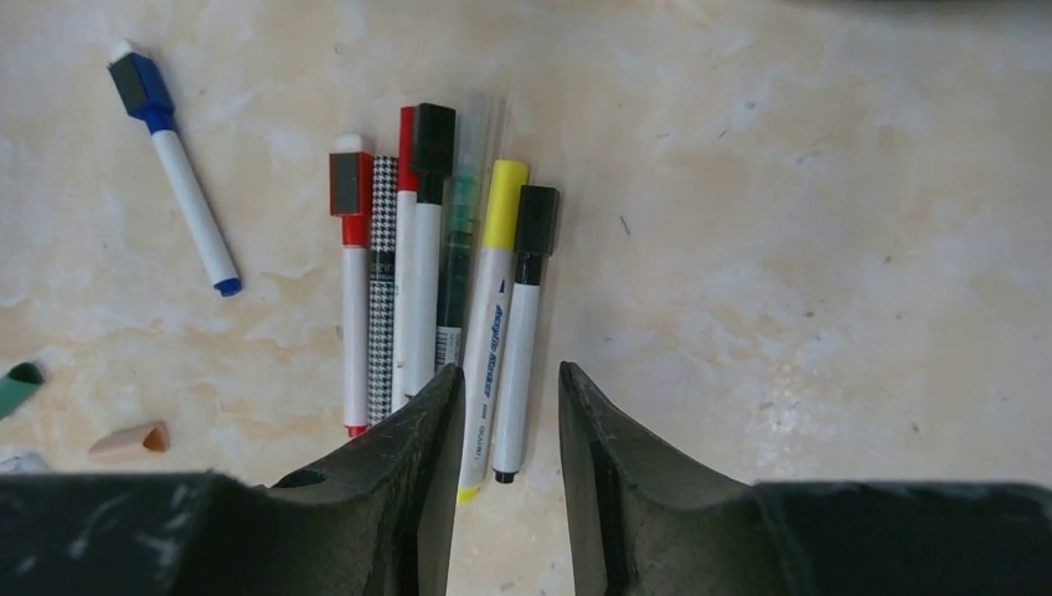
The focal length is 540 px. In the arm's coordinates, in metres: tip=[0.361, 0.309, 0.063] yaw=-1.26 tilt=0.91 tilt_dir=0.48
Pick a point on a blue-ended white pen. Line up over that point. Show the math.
Blue-ended white pen: at (133, 68)
Where the gripper would land: (541, 362)
Gap right in the picture ≈ -0.161 m
Gap up in the picture ≈ 0.113 m
Picture right, in the arm's axes = (cos(yaw), sin(yaw)) = (cos(-1.26), sin(-1.26)) = (0.306, -0.952)
Picture up, in the arm's axes = (-sin(yaw), cos(yaw)) = (0.952, 0.306)
Move = gap right × picture right + gap up × picture up = -0.161 × (0.306, -0.952) + 0.113 × (0.952, 0.306) = (0.058, 0.188) m
Target = tip + move = (0.361, 0.309) + (0.058, 0.188) = (0.419, 0.497) m
Distance to move = √(0.058² + 0.188²) = 0.197 m
Lined up already (within 0.02 m)? 0.197 ≥ 0.02, so no
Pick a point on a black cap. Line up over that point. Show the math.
Black cap: at (539, 198)
Where the gripper would land: (541, 362)
Gap right in the picture ≈ 0.001 m
Gap up in the picture ≈ 0.056 m
Picture right, in the arm's axes = (cos(yaw), sin(yaw)) = (cos(-1.26), sin(-1.26)) = (0.306, -0.952)
Picture up, in the arm's axes = (-sin(yaw), cos(yaw)) = (0.952, 0.306)
Move = gap right × picture right + gap up × picture up = 0.001 × (0.306, -0.952) + 0.056 × (0.952, 0.306) = (0.054, 0.016) m
Target = tip + move = (0.361, 0.309) + (0.054, 0.016) = (0.415, 0.325) m
Distance to move = √(0.054² + 0.016²) = 0.056 m
Lined up already (within 0.02 m)? 0.056 ≥ 0.02, so no
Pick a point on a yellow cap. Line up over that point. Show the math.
Yellow cap: at (509, 170)
Where the gripper would land: (541, 362)
Gap right in the picture ≈ -0.009 m
Gap up in the picture ≈ 0.066 m
Picture right, in the arm's axes = (cos(yaw), sin(yaw)) = (cos(-1.26), sin(-1.26)) = (0.306, -0.952)
Picture up, in the arm's axes = (-sin(yaw), cos(yaw)) = (0.952, 0.306)
Move = gap right × picture right + gap up × picture up = -0.009 × (0.306, -0.952) + 0.066 × (0.952, 0.306) = (0.060, 0.029) m
Target = tip + move = (0.361, 0.309) + (0.060, 0.029) = (0.421, 0.338) m
Distance to move = √(0.060² + 0.029²) = 0.067 m
Lined up already (within 0.02 m)? 0.067 ≥ 0.02, so no
